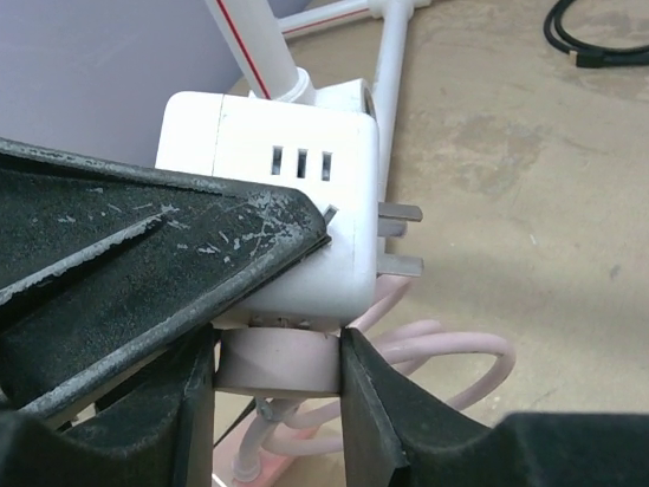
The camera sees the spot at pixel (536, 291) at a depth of 336 millimetres.
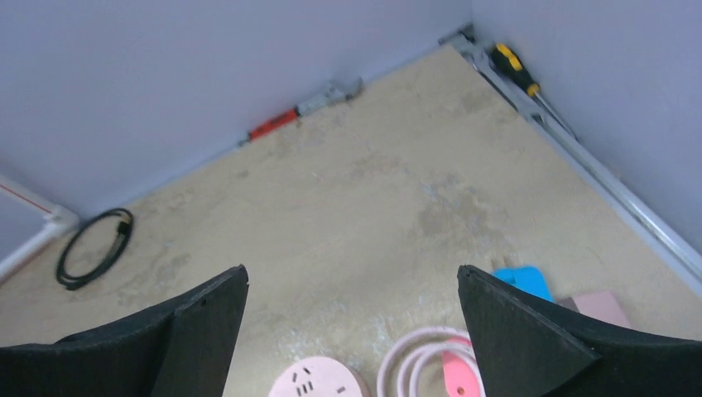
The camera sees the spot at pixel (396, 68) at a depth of 619 millimetres.
